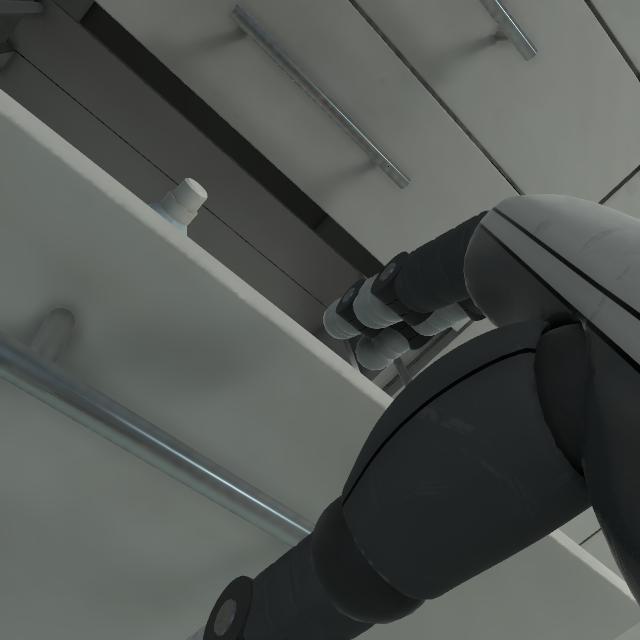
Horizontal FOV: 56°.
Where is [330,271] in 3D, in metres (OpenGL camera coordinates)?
(0.014, 0.063, -0.791)

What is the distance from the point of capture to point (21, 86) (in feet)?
2.121

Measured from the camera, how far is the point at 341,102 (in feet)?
1.767

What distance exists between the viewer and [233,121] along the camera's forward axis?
0.533 meters

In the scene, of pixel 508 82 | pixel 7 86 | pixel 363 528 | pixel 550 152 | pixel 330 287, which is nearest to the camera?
pixel 363 528

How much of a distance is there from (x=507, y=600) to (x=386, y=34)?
0.442 metres

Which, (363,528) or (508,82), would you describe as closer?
(363,528)

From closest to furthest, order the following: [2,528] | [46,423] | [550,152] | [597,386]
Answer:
[597,386] → [46,423] → [2,528] → [550,152]

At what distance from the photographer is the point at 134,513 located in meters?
0.269

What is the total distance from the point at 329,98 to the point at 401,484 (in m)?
0.455

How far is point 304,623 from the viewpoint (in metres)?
0.106

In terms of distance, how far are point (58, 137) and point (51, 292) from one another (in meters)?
0.054

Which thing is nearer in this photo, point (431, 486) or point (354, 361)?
point (431, 486)

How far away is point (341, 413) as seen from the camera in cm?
25.9

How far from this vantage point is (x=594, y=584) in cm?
33.5

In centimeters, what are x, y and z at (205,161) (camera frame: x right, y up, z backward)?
(-13.4, 18.5, -70.7)

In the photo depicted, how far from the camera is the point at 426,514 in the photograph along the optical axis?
88 mm

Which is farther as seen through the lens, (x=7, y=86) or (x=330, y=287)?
(x=330, y=287)

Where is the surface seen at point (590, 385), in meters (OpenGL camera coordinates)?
(0.033, -0.008, -0.074)

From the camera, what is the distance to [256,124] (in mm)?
537

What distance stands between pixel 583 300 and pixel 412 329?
0.400ft

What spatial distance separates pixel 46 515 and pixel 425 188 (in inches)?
17.49

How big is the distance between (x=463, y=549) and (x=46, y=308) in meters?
0.183
